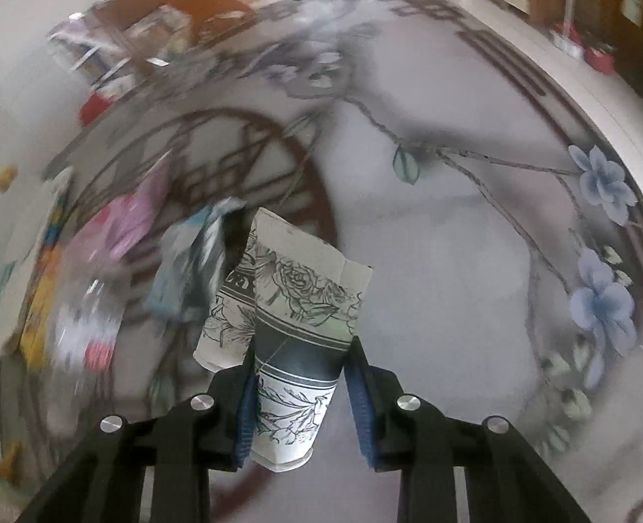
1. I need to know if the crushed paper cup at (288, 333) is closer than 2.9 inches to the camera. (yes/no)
no
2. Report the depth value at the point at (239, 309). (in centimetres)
approx. 13.3 centimetres
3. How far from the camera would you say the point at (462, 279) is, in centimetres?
approx. 14.9 centimetres
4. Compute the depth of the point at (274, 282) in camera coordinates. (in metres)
approx. 0.109 metres
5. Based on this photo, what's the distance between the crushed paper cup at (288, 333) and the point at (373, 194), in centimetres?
approx. 11.4 centimetres
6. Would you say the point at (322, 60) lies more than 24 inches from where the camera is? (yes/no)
no
